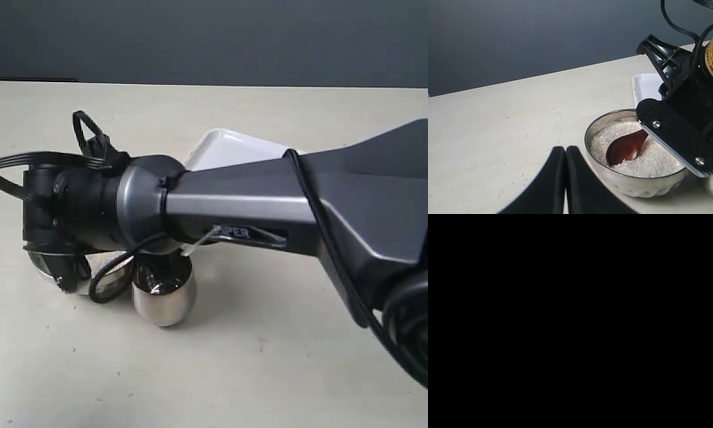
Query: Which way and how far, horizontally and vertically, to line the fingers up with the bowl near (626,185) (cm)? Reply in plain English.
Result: To aim the arm at the bowl near (626,185), jog it 7.6cm to the right and 12.1cm down.
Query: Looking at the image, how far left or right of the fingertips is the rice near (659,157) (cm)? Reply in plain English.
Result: I need to move sideways to line up with the rice near (659,157), and the move is 14.0cm to the right.
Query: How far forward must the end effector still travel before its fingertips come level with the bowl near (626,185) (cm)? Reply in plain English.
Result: Ignoring sideways offset, the bowl near (626,185) is ahead of the fingertips along the approach axis by 12.7cm.
